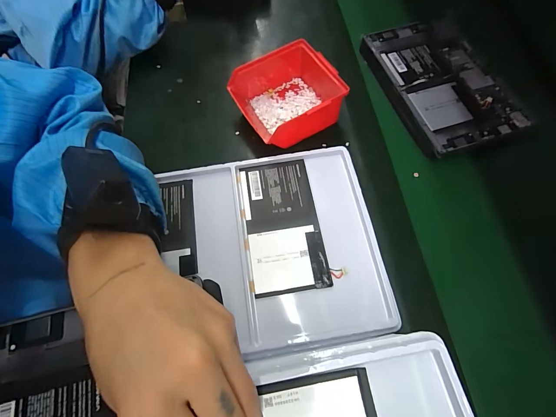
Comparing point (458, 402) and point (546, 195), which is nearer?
point (458, 402)

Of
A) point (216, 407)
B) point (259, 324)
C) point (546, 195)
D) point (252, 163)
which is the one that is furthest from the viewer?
point (546, 195)

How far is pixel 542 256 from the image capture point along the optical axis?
19.23 inches

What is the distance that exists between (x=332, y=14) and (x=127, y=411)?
625 millimetres

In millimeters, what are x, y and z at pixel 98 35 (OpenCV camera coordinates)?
(-277, -266, 458)

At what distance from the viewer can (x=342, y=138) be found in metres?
0.45

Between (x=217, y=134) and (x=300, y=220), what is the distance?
197mm

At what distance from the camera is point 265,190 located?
39.7cm

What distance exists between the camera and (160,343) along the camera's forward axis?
0.14 m

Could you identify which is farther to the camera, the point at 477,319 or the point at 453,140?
the point at 453,140

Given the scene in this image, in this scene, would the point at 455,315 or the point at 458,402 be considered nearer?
the point at 458,402

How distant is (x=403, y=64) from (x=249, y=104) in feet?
0.85

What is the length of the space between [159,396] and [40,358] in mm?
144

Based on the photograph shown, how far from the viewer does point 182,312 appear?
0.528 ft

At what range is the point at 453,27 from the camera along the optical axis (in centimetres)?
52.1

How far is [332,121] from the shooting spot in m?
0.44

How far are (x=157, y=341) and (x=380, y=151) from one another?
38.7 cm

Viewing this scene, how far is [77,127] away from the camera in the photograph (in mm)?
259

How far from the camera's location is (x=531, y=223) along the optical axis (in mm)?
493

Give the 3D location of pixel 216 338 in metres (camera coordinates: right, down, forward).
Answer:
(-0.032, 0.067, 0.154)

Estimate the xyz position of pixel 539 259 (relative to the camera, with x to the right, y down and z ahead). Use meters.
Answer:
(0.431, 0.085, 0.490)

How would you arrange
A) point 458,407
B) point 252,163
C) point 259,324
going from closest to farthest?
point 458,407 < point 259,324 < point 252,163

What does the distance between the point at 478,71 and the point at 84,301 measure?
0.60 m
